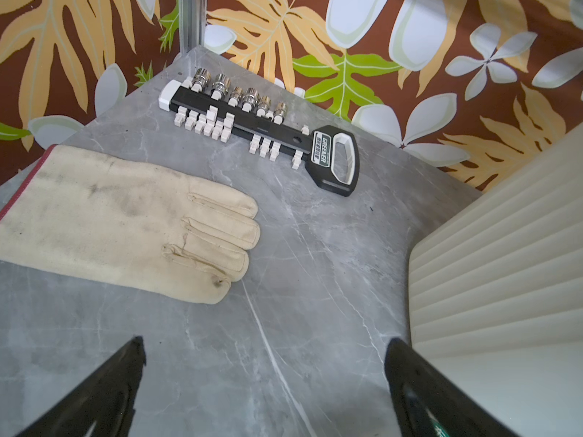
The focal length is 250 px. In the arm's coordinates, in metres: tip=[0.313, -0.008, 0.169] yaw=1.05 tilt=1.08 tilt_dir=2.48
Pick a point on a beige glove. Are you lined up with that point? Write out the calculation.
Beige glove: at (108, 219)
Going straight down, the gripper lands at: (215, 379)
Error right in the image ≈ -0.124 m
Error up in the image ≈ 0.130 m
Image right, in the arm's axes = (cos(yaw), sin(yaw)) = (cos(1.05), sin(1.05)) = (0.498, 0.867)
Image up, in the arm's axes = (-sin(yaw), cos(yaw)) = (-0.867, 0.498)
Move = error right · image right + error up · image up = -0.124 · (0.498, 0.867) + 0.130 · (-0.867, 0.498) = (-0.174, -0.043) m
New position = tip + move = (0.313, -0.008) + (-0.174, -0.043) = (0.139, -0.051) m
Distance to move = √((-0.174)² + (-0.043)²) = 0.179 m
Lined up (within 0.02 m)? 0.179 ≥ 0.02, so no
